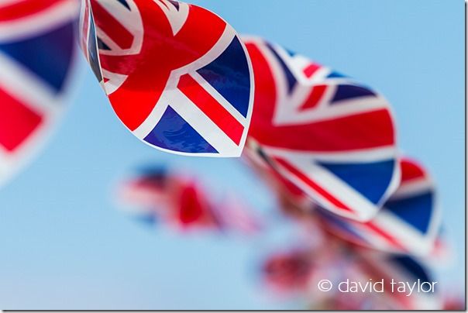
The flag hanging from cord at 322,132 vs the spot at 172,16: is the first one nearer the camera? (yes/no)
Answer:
No.
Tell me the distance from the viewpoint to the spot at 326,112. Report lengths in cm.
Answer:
95.1 cm.
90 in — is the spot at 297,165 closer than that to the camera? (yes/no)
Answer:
Yes.
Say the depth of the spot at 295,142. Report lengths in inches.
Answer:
37.8 in.
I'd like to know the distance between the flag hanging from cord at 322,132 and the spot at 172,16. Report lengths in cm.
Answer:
28.6 cm.
